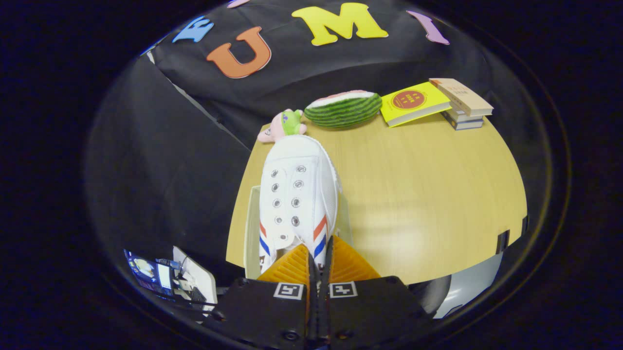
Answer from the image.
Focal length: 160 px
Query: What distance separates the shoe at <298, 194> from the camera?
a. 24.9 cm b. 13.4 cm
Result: b
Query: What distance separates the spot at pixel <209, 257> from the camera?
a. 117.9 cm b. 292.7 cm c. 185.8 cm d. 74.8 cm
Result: d
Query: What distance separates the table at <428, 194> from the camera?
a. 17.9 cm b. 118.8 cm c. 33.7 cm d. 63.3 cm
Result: c
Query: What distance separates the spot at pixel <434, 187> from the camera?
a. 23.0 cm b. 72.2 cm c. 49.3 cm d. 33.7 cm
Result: d
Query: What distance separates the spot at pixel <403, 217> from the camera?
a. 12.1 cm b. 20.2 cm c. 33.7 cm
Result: c
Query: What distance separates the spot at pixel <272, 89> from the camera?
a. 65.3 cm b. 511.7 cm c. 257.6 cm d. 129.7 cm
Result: a
